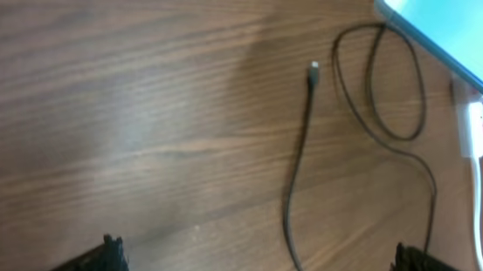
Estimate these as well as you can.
<question>The phone near (x=480, y=34): how far in front of the fingers, along the direction the hand points? I need it in m. No need to be exact.</question>
<answer>about 0.10 metres</answer>
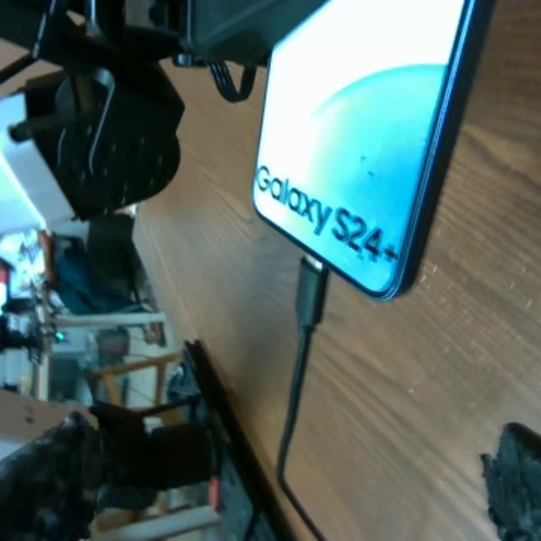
<question>The phone near (x=374, y=62): how far in front of the fingers, along the direction the hand points? I need it in m. No need to be exact.</question>
<answer>about 0.06 metres</answer>
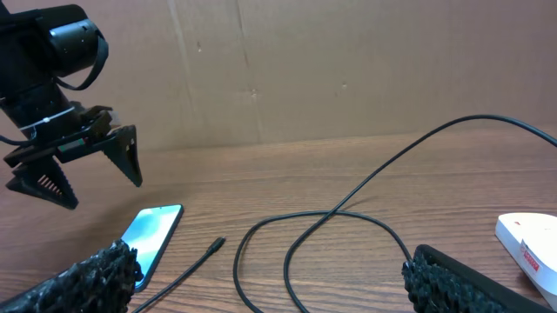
<question>The phone near (x=150, y=231): how far in front of the fingers, along the direction the hand points? I need it in m. No need to be exact.</question>
<answer>about 0.25 metres</answer>
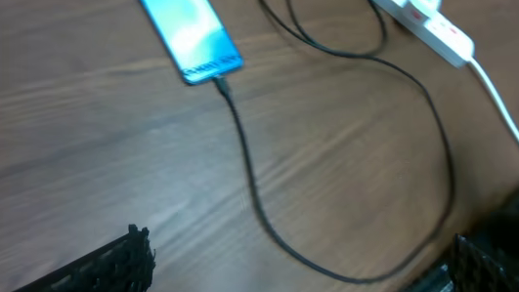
<question>The phone near (x=203, y=53): how far in front of the fingers, along the direction the hand points? I need it in m. No need to be exact.</question>
<answer>about 0.31 metres</answer>
